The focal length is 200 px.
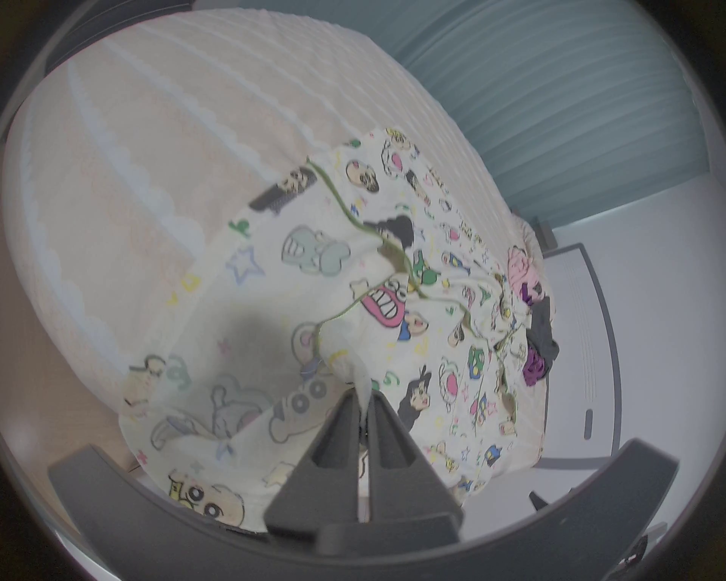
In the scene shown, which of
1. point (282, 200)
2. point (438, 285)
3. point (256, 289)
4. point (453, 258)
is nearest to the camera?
point (256, 289)

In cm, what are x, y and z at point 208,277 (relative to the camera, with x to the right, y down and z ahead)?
(-8.3, -0.7, 8.9)

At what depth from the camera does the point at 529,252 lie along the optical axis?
3.101 feet

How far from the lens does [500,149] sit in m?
1.031

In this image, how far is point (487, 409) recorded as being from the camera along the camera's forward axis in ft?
0.841

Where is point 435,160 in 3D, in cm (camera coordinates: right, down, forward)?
(15.9, -28.4, 36.5)

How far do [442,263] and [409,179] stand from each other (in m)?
0.128

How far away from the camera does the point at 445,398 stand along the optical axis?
191 mm

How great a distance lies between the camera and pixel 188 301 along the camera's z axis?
80 mm

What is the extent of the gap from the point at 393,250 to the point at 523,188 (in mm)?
1786

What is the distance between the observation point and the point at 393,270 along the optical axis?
17.5 centimetres

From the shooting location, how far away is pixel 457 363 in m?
0.217

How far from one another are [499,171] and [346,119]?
5.212 feet

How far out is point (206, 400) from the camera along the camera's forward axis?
7.4cm

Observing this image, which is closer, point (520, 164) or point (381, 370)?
point (381, 370)

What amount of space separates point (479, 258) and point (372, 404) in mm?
367

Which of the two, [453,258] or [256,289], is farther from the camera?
[453,258]

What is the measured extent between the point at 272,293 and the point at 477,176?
33.46 inches

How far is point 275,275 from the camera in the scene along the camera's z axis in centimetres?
11.2

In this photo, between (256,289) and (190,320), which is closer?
(190,320)

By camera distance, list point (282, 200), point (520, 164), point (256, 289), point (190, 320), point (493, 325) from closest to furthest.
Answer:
point (190, 320) < point (256, 289) < point (282, 200) < point (493, 325) < point (520, 164)

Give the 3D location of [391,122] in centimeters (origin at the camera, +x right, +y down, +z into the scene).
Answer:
(5.3, -30.3, 28.6)

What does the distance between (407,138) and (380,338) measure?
33.8cm
